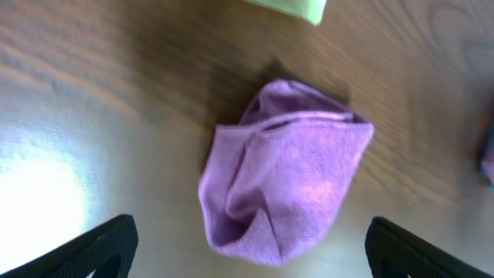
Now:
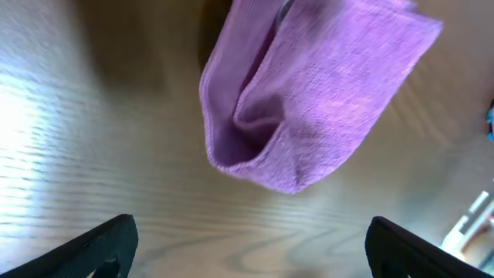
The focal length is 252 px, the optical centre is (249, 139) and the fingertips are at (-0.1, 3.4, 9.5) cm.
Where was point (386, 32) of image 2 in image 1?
[330, 136]
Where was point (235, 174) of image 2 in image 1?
[227, 253]
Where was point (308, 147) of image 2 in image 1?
[287, 225]
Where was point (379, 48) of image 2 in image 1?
[327, 147]
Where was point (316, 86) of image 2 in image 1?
[285, 178]
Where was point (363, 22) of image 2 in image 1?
[311, 133]
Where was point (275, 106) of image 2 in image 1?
[255, 196]
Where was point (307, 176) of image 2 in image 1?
[288, 248]
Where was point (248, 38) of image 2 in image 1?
[226, 163]
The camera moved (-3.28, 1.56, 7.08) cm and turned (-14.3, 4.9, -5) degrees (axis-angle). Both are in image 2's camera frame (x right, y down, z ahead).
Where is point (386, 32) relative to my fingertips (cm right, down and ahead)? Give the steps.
Same point in image 1: (330, 136)
Lens distortion: small
Corrected for the turn = (330, 136) rotated by (14.3, -4.9, 5) degrees = (312, 79)
Shift in x = 312 - 386 = -74 px
Pixels from centre = 312 - 249 = 63 px
Depth = (focal length · move right - pixels from centre · move ahead) / shift = (252 · (-3.28) - 63 · 7.08) / (-74) = (-826.56 - 446.04) / (-74) = -1272.6 / (-74) = 17.2 cm
Right of the camera ≈ 9.5 cm
Down from the camera ≈ -7.4 cm
From the fingertips = (right, down, depth) - fingertips = (9.5, -7.4, 17.2) - (-0.1, 3.4, 9.5) = (9.6, -10.8, 7.7) cm
Would the fingertips close on that exact spot? no
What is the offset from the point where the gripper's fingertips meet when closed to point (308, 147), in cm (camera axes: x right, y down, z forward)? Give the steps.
Same point in image 1: (287, 225)
Lens distortion: small
Corrected for the turn = (287, 225) rotated by (14.3, -4.9, 5) degrees = (259, 161)
Shift in x = 259 - 308 = -49 px
Pixels from centre = 259 - 249 = 10 px
Depth = (focal length · move right - pixels from centre · move ahead) / shift = (252 · (-3.28) - 10 · 7.08) / (-49) = (-826.56 - 70.8) / (-49) = -897.36 / (-49) = 18.3 cm
Right of the camera = (x - centre x) · depth / focal length = (308 - 249) · 18.3 / 252 = 4.3 cm
Down from the camera = (y - centre y) · depth / focal length = (147 - 139) · 18.3 / 252 = 0.6 cm
From the fingertips = (right, down, depth) - fingertips = (4.3, 0.6, 18.3) - (-0.1, 3.4, 9.5) = (4.4, -2.8, 8.8) cm
Would the fingertips close on that exact spot? no
